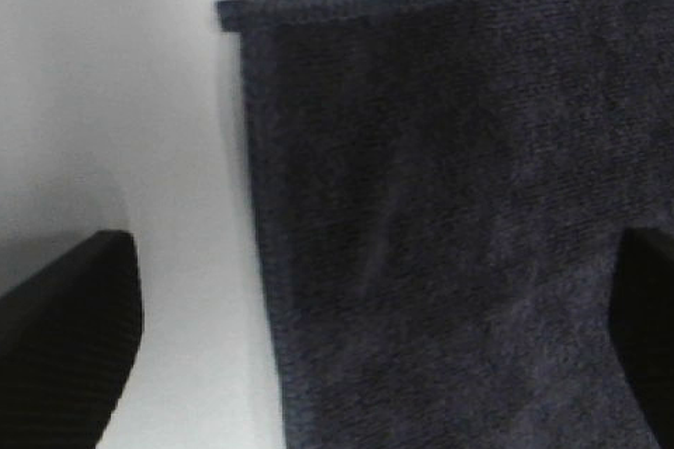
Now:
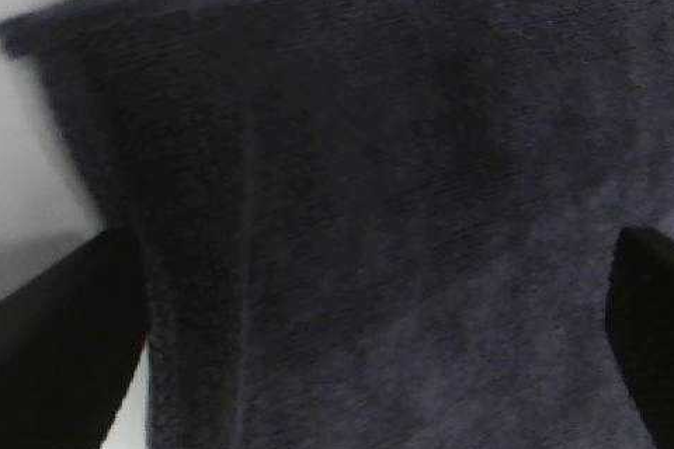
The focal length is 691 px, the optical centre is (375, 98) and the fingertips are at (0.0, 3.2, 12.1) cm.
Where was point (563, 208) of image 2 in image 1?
[656, 212]
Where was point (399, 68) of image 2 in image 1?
[530, 75]
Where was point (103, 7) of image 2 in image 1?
[306, 5]
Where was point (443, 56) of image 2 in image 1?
[565, 67]
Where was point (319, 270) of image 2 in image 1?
[457, 250]
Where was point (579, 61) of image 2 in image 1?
out of view
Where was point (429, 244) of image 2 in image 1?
[545, 236]
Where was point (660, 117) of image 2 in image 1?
out of view
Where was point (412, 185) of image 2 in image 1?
[534, 182]
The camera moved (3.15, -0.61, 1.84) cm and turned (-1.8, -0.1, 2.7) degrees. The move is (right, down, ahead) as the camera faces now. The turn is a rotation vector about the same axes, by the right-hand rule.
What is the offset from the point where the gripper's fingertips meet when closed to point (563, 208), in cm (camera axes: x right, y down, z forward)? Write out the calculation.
Same point in image 1: (656, 212)
Lens distortion: small
Corrected for the turn = (656, 212) rotated by (1.8, 0.1, -2.7) degrees = (661, 177)
Parallax in x = 661 − 563 = 98 px
Pixels from centre = 661 − 375 = 286 px
Depth = (focal length × move right − pixels from centre × move ahead) ÷ parallax = (691 × 3.15 − 286 × 1.84) ÷ 98 = (2176.65 − 526.24) ÷ 98 = 1650.41 ÷ 98 = 16.8 cm
Right of the camera = (x − centre x) × depth ÷ focal length = (563 − 375) × 16.8 ÷ 691 = 4.6 cm
Down from the camera = (y − centre y) × depth ÷ focal length = (208 − 98) × 16.8 ÷ 691 = 2.7 cm
Offset = (right, down, depth) − fingertips = (4.6, 2.7, 16.8) − (0.0, 3.2, 12.1) = (4.6, -0.5, 4.7) cm
If I closed now, would that point be between the fingertips? no
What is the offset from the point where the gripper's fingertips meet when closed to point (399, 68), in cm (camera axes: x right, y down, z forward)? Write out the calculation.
Same point in image 1: (530, 75)
Lens distortion: small
Corrected for the turn = (530, 75) rotated by (1.8, 0.1, -2.7) degrees = (530, 46)
Parallax in x = 530 − 399 = 131 px
Pixels from centre = 530 − 375 = 155 px
Depth = (focal length × move right − pixels from centre × move ahead) ÷ parallax = (691 × 3.15 − 155 × 1.84) ÷ 131 = (2176.65 − 285.2) ÷ 131 = 1891.45 ÷ 131 = 14.4 cm
Right of the camera = (x − centre x) × depth ÷ focal length = (399 − 375) × 14.4 ÷ 691 = 0.5 cm
Down from the camera = (y − centre y) × depth ÷ focal length = (68 − 98) × 14.4 ÷ 691 = -0.6 cm
Offset = (right, down, depth) − fingertips = (0.5, -0.6, 14.4) − (0.0, 3.2, 12.1) = (0.5, -3.8, 2.3) cm
If I closed now, would that point be between the fingertips? no
